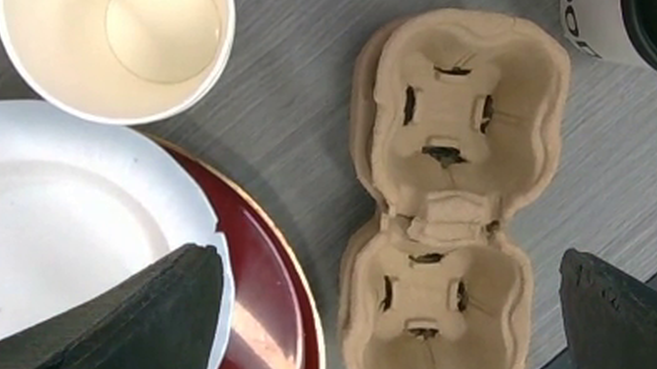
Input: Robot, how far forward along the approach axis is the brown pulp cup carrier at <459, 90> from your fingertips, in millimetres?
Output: Approximately 192 mm.
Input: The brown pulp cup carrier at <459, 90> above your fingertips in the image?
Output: Yep.
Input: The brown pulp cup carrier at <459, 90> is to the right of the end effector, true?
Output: Yep.
